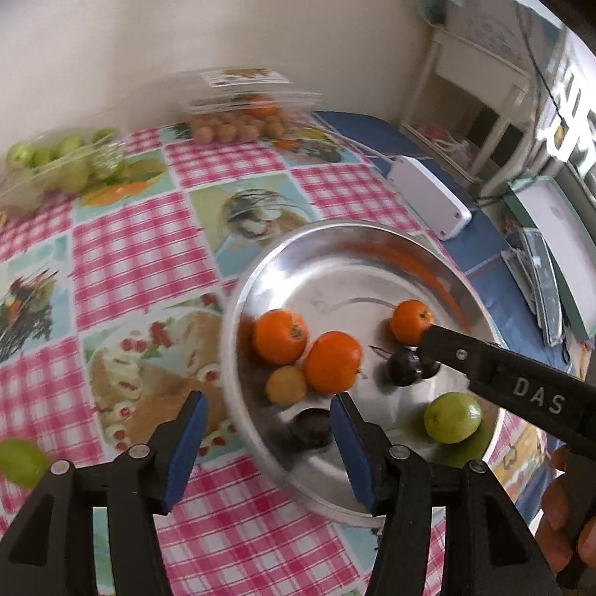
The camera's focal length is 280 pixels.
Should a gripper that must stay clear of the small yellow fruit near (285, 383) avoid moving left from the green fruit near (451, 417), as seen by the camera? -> Yes
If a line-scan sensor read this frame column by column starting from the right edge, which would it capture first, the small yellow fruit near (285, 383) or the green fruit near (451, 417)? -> The green fruit
